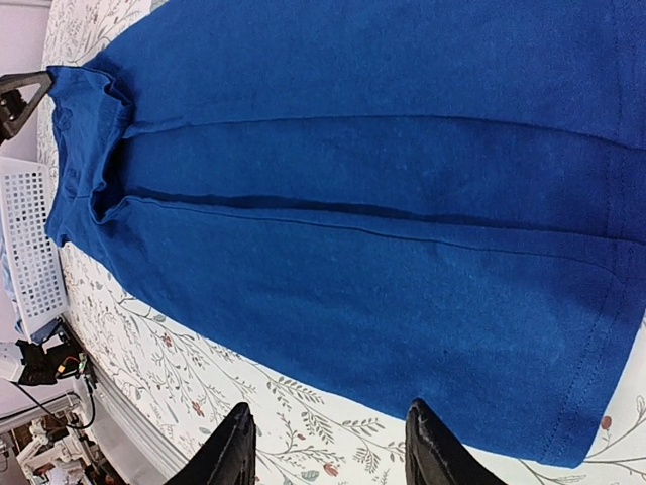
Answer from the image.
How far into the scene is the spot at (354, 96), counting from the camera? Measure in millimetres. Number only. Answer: 140
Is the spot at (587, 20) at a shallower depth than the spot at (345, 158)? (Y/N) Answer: Y
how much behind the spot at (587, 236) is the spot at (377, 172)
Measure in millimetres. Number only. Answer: 45
